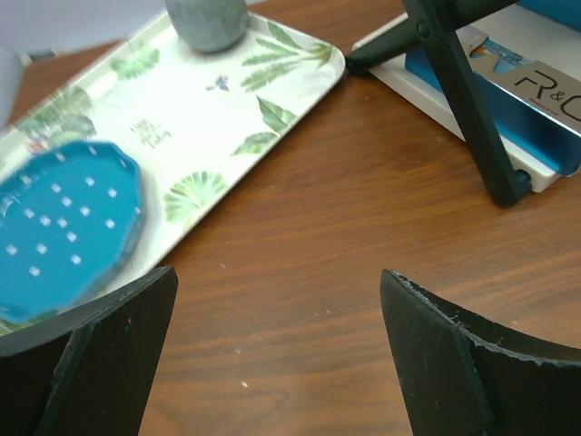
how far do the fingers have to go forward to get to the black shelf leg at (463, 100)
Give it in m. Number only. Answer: 0.164
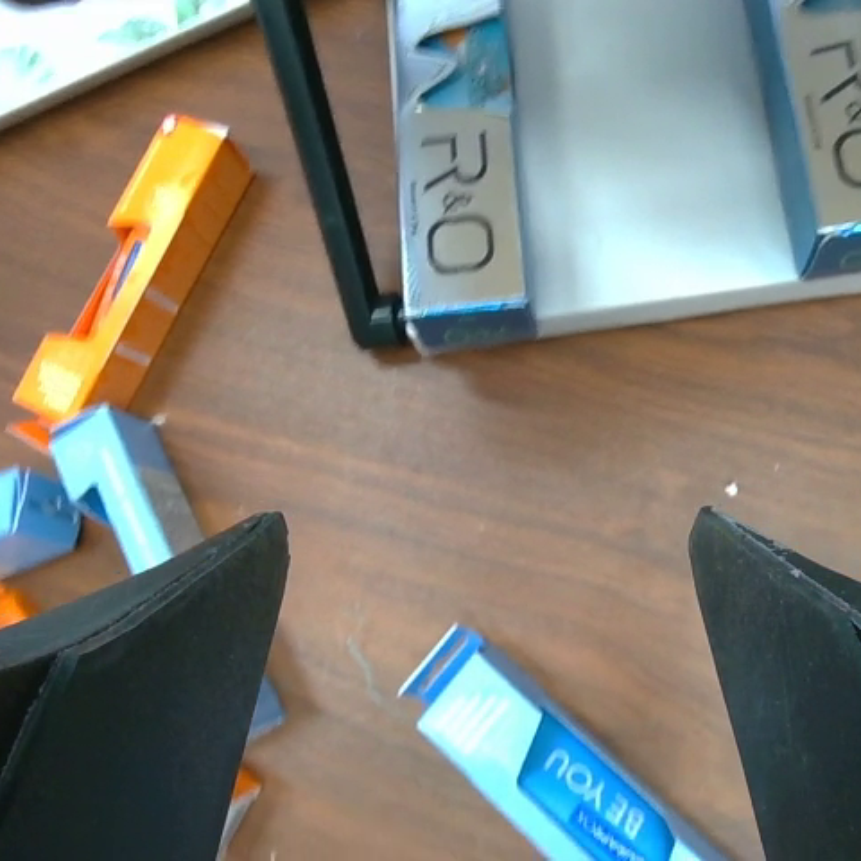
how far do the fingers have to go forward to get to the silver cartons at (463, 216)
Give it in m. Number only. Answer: 0.157
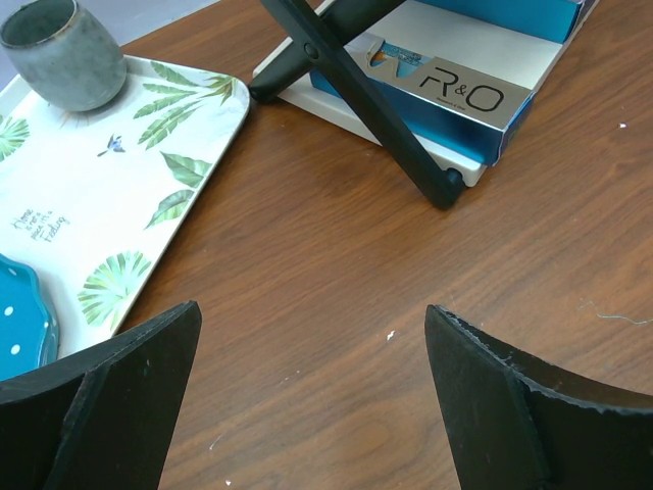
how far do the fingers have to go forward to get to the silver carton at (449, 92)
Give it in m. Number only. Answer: 0.206
